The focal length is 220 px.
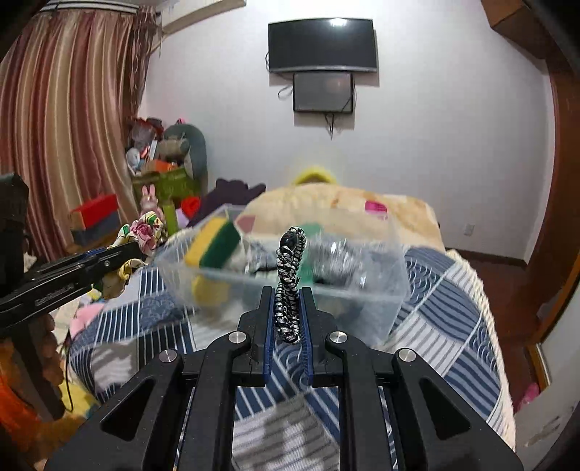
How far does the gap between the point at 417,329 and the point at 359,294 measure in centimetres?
9.9

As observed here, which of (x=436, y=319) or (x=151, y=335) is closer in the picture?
(x=436, y=319)

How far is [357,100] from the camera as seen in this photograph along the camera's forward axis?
1221 mm

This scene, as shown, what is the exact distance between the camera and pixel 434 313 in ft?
0.644

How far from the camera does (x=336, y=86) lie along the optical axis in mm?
1158

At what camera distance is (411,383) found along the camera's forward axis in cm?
5.1

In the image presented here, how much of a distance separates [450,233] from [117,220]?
2.243 meters

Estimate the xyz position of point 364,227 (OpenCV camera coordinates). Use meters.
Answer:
(0.112, -0.018, 0.297)

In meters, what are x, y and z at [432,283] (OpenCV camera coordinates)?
(0.182, 0.053, 0.228)

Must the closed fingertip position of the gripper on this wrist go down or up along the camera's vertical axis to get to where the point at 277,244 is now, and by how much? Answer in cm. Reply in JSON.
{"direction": "up", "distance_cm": 3.1}

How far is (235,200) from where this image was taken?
85.5cm

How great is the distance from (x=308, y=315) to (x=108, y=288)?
169 mm

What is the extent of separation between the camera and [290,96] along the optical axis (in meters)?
1.337

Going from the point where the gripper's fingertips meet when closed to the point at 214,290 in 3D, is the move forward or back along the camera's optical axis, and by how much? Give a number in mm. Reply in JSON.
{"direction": "forward", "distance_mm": 85}

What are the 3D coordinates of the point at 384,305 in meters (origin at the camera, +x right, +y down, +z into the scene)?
(0.079, 0.051, 0.158)

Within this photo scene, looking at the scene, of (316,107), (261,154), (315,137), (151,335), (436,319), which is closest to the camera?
(436,319)

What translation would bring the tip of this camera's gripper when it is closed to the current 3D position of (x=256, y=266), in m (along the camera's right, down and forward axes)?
(-0.034, -0.006, 0.134)

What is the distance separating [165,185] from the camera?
55.72 inches

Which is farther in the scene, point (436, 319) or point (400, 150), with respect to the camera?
point (400, 150)

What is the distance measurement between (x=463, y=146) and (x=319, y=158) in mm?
1090

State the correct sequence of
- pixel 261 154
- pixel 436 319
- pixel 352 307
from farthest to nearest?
pixel 261 154 > pixel 436 319 > pixel 352 307

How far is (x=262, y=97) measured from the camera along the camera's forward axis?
138.8 cm

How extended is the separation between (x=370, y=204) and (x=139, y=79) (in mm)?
2256

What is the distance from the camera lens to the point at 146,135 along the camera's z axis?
155.1cm

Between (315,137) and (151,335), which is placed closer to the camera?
(151,335)

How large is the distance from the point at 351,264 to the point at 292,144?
59.28 inches

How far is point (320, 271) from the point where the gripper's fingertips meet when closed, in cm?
7.8
